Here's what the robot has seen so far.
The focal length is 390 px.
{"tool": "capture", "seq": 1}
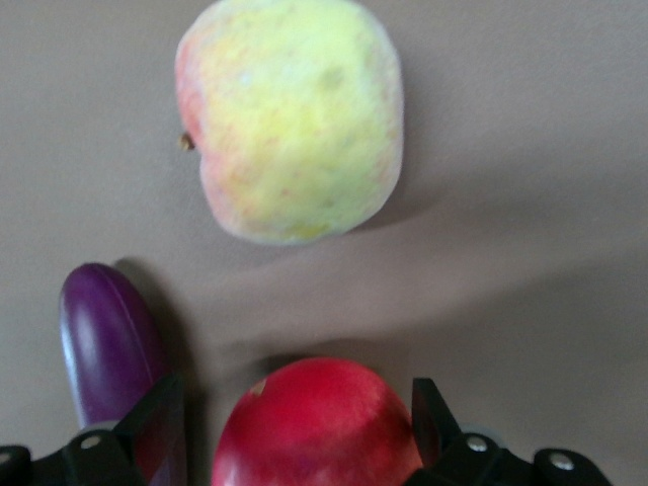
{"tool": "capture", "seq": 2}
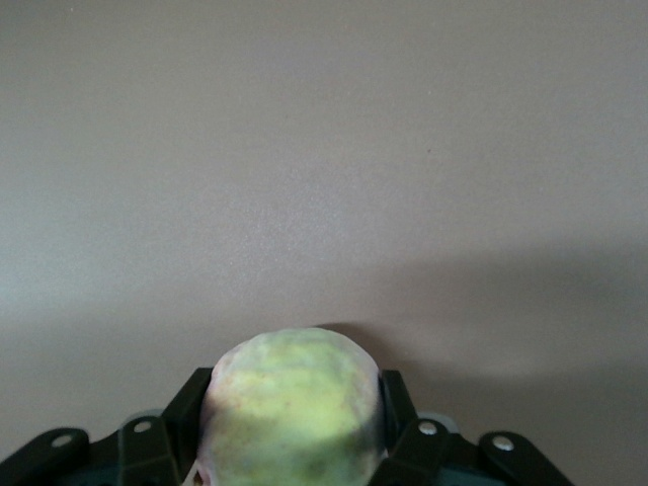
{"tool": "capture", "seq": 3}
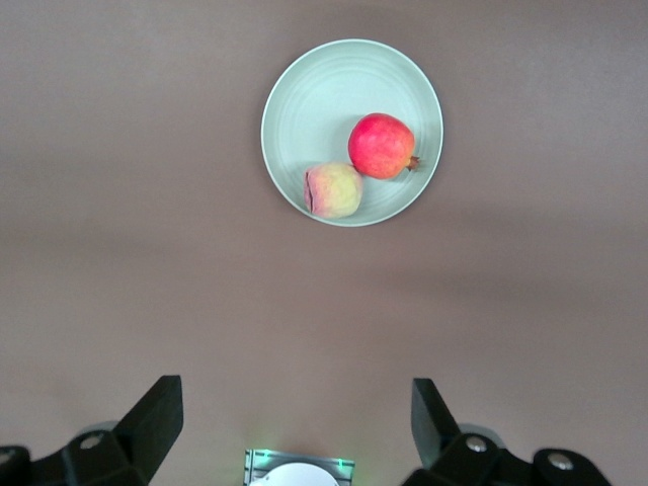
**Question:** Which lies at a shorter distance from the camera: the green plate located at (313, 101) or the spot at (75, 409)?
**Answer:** the green plate located at (313, 101)

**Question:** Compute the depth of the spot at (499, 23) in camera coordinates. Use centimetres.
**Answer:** about 46.4 centimetres

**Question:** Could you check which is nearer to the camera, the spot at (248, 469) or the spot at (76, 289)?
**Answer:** the spot at (76, 289)

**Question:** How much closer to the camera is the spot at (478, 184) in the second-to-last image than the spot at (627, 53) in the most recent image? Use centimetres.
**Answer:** 30.2 centimetres

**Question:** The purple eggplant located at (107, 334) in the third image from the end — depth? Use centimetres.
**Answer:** about 16.3 centimetres

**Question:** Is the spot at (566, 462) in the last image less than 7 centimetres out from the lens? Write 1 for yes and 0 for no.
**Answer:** 0

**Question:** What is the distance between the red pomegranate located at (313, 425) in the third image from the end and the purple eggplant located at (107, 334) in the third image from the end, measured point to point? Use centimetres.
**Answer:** about 9.6 centimetres

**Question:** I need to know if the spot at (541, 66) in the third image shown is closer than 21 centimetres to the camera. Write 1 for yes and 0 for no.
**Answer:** 0

